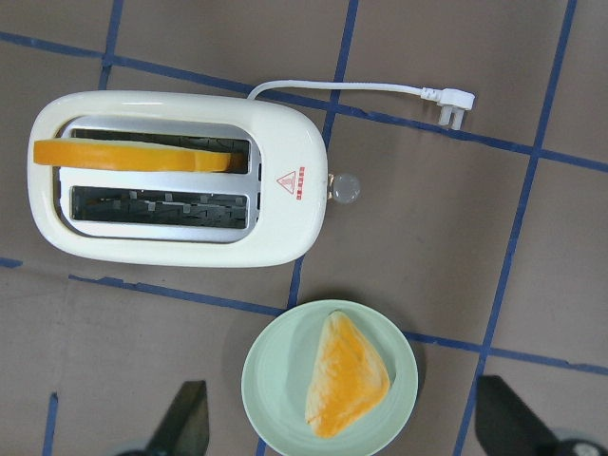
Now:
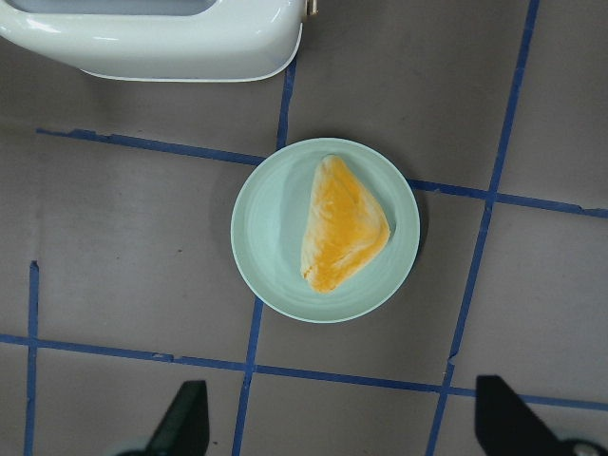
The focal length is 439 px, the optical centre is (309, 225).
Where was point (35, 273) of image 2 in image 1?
[54, 403]
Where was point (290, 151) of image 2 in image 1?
[300, 309]
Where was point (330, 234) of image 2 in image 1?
[334, 390]
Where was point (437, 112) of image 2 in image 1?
[437, 274]
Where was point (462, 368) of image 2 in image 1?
out of view
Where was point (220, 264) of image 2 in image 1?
[229, 403]
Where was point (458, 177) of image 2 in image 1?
[454, 331]
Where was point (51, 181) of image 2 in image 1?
[78, 322]
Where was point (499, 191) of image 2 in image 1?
[492, 346]
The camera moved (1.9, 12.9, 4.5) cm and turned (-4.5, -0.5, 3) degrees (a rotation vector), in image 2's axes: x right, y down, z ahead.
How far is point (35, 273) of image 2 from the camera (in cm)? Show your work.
Match in image 1: (54, 403)
Lens distortion: small
Corrected for the turn = (54, 403) rotated by (4.5, 0.5, -3) degrees = (75, 376)
Disparity in y = 376 - 273 = 103 px
Pixels from centre = 376 - 225 = 151 px
Depth = (focal length * move down - pixels from centre * move ahead) / disparity = (439 * 12.9 - 151 * 4.5) / 103 = (5663.1 - 679.5) / 103 = 4983.6 / 103 = 48.4 cm
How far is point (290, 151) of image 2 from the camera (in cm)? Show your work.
Match in image 1: (300, 309)
Lens distortion: small
Corrected for the turn = (300, 309) rotated by (4.5, 0.5, -3) degrees = (307, 274)
Disparity in y = 274 - 151 = 123 px
Pixels from centre = 274 - 225 = 49 px
Depth = (focal length * move down - pixels from centre * move ahead) / disparity = (439 * 12.9 - 49 * 4.5) / 123 = (5663.1 - 220.5) / 123 = 5442.6 / 123 = 44.2 cm
